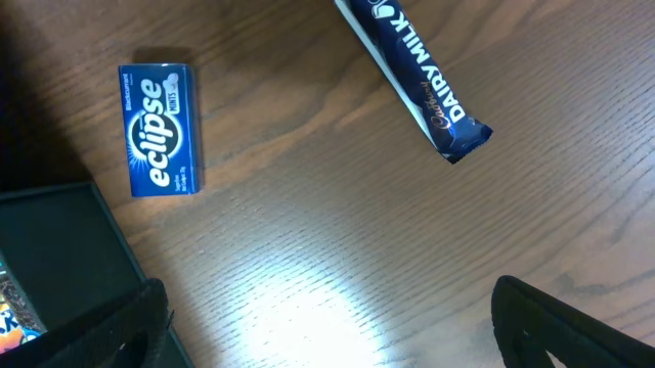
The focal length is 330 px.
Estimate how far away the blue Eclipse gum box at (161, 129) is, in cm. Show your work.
Physical size ≈ 7.6 cm
Edges: (155, 64), (167, 194)
Size in pixels = √((167 - 155)² + (194 - 64)²) = 131 px
Depth = focal length · physical size / size in pixels = 330 · 7.6 / 131 = 19.1 cm
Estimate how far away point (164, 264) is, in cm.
22.5
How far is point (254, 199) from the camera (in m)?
0.226
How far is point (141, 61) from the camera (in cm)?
20.9
